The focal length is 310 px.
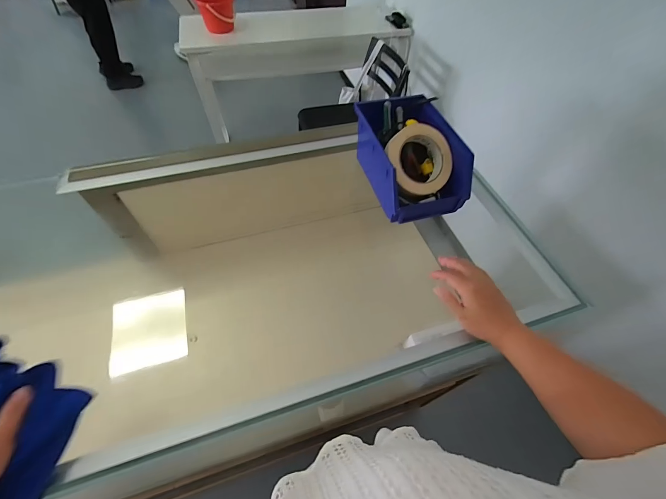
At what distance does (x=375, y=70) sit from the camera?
1.61 meters

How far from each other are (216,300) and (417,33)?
5.711 ft

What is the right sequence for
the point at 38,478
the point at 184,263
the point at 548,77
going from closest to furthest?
the point at 38,478
the point at 184,263
the point at 548,77

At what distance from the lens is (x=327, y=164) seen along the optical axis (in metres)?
0.83

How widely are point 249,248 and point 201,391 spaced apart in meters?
0.38

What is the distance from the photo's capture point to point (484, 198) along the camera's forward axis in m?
0.59

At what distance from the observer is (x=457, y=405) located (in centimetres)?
62.7

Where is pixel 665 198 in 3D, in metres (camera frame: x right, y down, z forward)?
(0.790, -0.122, 0.731)

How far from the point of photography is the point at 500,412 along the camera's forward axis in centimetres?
56.4

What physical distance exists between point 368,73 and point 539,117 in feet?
2.84

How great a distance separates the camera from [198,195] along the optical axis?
2.657ft

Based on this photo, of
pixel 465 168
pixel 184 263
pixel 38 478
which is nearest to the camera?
pixel 38 478

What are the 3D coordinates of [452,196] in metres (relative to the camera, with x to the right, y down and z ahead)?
(0.198, -0.087, 0.509)

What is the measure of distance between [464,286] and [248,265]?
0.61m

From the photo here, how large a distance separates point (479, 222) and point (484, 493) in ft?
1.64

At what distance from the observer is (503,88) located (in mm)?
1360

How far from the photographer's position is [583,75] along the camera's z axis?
3.217 feet

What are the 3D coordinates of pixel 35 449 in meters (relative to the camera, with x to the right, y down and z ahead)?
(-0.318, 0.214, 0.329)

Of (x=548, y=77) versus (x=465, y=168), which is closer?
(x=465, y=168)

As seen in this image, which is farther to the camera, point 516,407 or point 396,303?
point 396,303

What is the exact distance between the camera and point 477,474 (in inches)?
8.93

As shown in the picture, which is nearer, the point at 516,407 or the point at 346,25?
the point at 516,407

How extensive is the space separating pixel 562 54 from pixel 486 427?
48.24 inches
